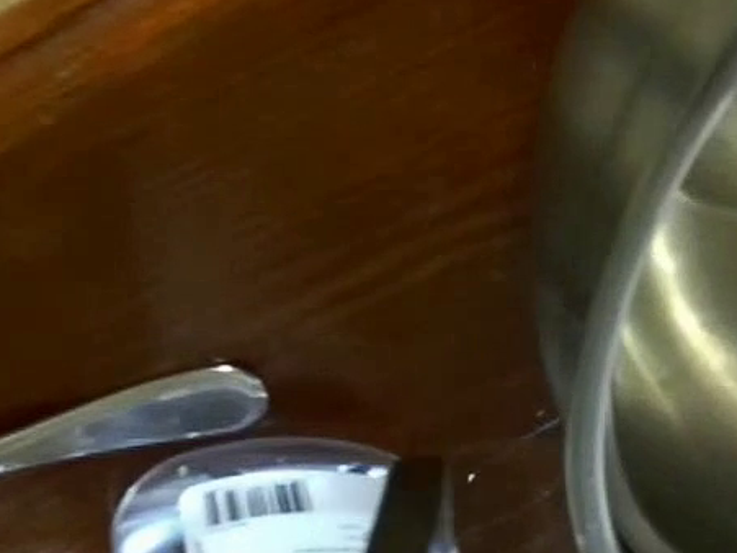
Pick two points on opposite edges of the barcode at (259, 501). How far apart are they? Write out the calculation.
True size ≈ 2.9 cm
Edge pixels: (204, 510), (309, 493)
Apparent size = sqrt((309 - 204)^2 + (510 - 493)^2) = 106 px
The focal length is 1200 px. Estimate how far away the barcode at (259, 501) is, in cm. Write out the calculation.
Distance from the camera = focal length * true size / apparent size = 1200 * 2.9 / 106 = 32.8 cm
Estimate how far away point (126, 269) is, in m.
0.315
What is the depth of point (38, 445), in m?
0.329
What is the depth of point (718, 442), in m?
0.348
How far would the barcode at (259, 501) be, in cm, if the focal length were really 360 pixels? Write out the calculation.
Distance from the camera = focal length * true size / apparent size = 360 * 2.9 / 106 = 9.8 cm
